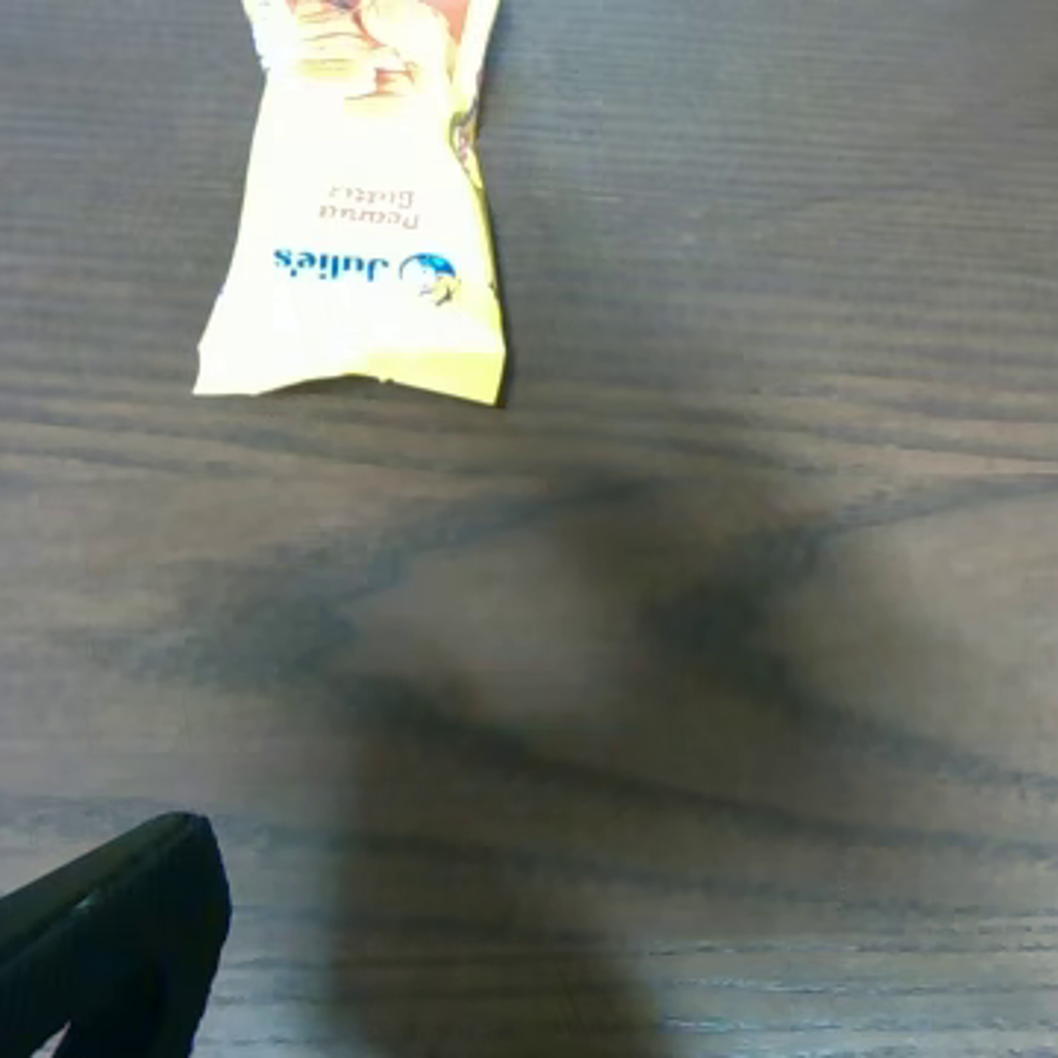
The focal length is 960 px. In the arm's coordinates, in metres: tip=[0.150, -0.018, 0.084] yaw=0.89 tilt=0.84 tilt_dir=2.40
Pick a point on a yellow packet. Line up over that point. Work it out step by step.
Yellow packet: pixel (360, 295)
Where the gripper would land: (614, 889)
Error right in the image ≈ -0.059 m
Error up in the image ≈ 0.119 m
Image right, in the arm's axes = (cos(yaw), sin(yaw)) = (cos(0.89), sin(0.89)) = (0.629, 0.777)
Image up, in the arm's axes = (-sin(yaw), cos(yaw)) = (-0.777, 0.629)
Move = error right × image right + error up × image up = -0.059 × (0.629, 0.777) + 0.119 × (-0.777, 0.629) = (-0.130, 0.029) m
New position = tip + move = (0.150, -0.018) + (-0.130, 0.029) = (0.020, 0.011) m
Distance to move = √((-0.130)² + 0.029²) = 0.133 m
Lined up already (within 0.02 m)? 0.133 ≥ 0.02, so no
